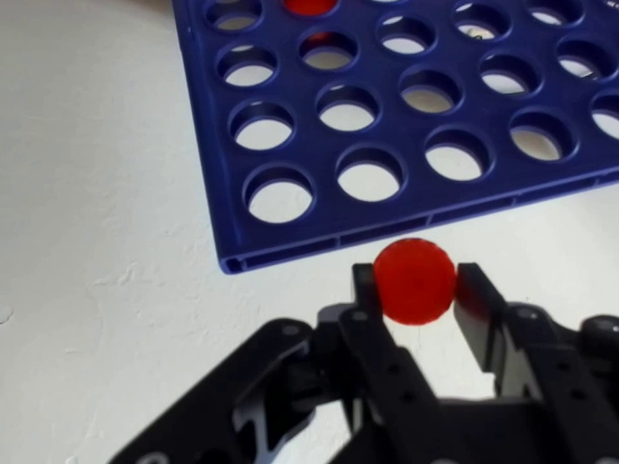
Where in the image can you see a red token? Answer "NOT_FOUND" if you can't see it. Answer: [412, 303]
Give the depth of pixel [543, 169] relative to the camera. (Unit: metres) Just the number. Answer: 0.170
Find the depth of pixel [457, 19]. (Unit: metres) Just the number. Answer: 0.209
